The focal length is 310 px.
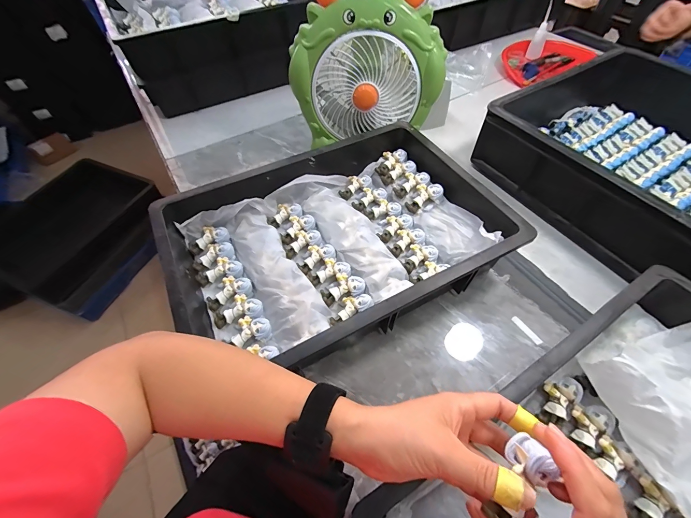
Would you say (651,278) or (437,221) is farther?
(437,221)

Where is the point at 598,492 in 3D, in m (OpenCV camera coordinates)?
(0.144, 0.133, 0.175)

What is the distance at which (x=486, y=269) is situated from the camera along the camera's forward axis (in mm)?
470

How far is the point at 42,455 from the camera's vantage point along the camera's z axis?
0.182 metres

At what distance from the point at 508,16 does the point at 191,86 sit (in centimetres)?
91.2

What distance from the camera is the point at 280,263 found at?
44.9cm

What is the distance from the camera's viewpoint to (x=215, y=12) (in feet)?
2.637

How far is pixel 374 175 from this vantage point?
0.577 meters

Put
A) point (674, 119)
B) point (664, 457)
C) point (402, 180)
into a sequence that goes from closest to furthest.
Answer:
point (664, 457)
point (402, 180)
point (674, 119)

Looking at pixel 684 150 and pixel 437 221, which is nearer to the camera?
pixel 437 221

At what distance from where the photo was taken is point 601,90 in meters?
0.665

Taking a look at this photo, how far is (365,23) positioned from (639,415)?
574 millimetres

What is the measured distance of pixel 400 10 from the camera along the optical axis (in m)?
0.437

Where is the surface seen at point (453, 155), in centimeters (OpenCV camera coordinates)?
(22.0, -21.0, 62.7)

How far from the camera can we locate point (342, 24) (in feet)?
1.467

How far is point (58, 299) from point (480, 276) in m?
2.156

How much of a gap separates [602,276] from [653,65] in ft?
1.563

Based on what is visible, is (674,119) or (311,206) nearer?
(311,206)

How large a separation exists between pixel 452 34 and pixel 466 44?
0.067m

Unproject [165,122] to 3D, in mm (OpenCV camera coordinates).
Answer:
(-501, -380, 858)

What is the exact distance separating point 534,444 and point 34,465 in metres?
0.314

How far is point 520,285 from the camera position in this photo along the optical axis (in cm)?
46.6

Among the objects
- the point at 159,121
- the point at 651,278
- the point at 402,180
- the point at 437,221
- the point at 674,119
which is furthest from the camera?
the point at 159,121
